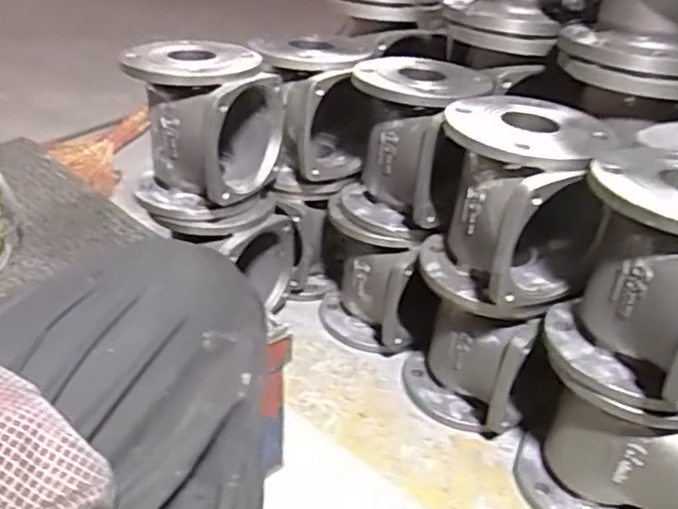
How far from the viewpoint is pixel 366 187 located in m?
0.946

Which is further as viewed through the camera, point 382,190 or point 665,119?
point 382,190

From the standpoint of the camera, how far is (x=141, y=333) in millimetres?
321

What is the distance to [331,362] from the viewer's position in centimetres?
96.4

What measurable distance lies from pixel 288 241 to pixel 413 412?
31.2 centimetres

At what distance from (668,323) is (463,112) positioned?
0.304 meters

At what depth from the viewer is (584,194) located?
2.372 feet

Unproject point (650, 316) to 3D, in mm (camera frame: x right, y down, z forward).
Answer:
(278, 55, 595)

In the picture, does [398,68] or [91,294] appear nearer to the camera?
[91,294]

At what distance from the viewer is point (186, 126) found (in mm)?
827

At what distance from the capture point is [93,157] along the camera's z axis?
147.4 cm

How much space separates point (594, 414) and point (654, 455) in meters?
0.065

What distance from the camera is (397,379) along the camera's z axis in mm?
927

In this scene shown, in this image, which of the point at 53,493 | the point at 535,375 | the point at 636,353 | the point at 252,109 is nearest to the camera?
the point at 53,493

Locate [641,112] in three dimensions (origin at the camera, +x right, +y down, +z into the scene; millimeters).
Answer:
(347, -163, 768)

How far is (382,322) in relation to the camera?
95.8cm

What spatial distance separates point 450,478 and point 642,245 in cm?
36.7

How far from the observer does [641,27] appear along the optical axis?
2.406 ft

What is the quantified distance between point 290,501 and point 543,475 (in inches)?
11.74

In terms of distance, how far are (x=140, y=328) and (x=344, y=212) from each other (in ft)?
2.074

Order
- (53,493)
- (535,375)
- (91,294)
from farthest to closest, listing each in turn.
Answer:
(535,375)
(91,294)
(53,493)

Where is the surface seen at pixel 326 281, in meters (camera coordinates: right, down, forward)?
(-0.020, 0.045, 1.109)

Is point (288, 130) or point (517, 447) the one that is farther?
point (288, 130)
